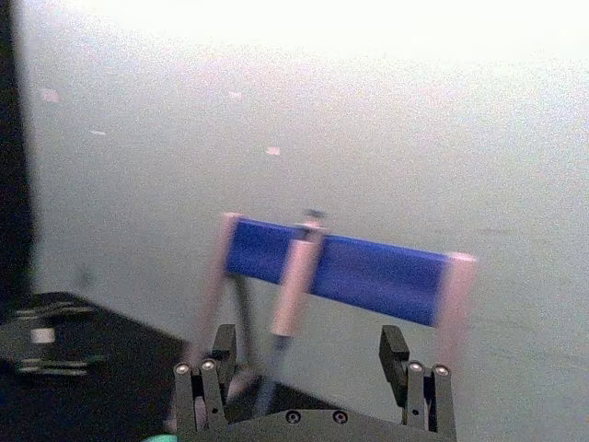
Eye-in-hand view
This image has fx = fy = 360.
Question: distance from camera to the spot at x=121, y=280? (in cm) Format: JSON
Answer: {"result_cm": 77.2}

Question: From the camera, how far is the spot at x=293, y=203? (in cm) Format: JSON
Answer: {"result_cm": 54.8}

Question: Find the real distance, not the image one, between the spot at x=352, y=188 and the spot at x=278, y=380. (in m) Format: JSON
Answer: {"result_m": 0.333}

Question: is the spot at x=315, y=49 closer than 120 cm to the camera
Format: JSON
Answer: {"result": true}

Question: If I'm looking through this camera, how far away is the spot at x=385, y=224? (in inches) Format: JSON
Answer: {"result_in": 19.0}

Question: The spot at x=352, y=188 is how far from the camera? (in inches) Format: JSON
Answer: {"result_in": 19.6}

